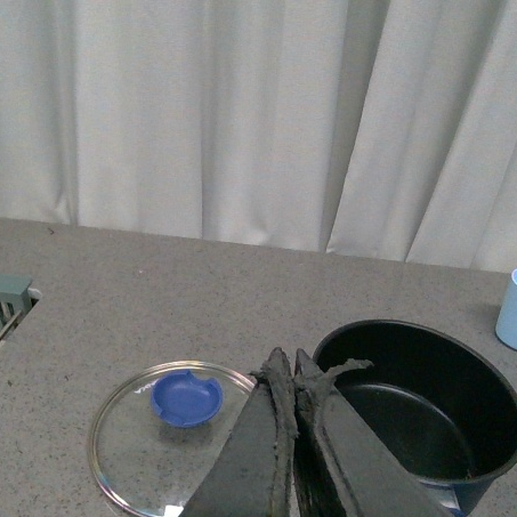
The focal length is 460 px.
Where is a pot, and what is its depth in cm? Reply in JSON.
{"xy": [444, 411], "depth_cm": 43.9}
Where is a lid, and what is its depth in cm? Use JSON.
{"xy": [147, 462], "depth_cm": 38.5}
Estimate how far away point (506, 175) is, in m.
0.628
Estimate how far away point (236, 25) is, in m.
0.560
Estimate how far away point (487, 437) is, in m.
0.388
